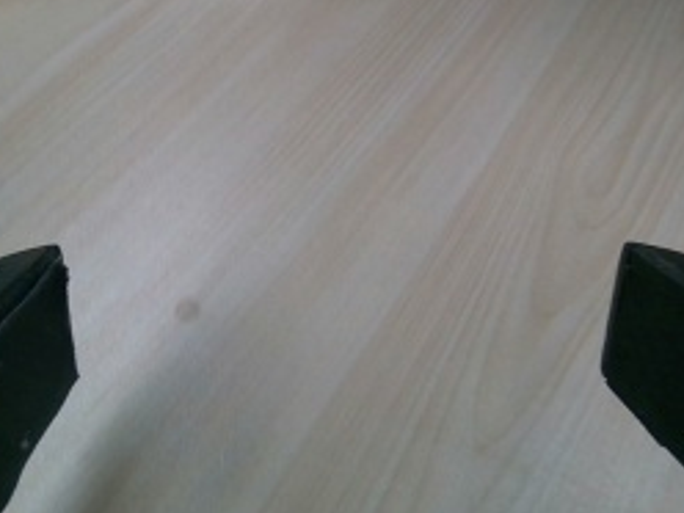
the depth at point (136, 304) in mm? No need to be exact. Just the number. -> 146
the depth at point (128, 92) in mm? No need to be exact. Just the number. -> 168
the depth at point (635, 75) in mm? No need to be exact. Just the number. -> 233
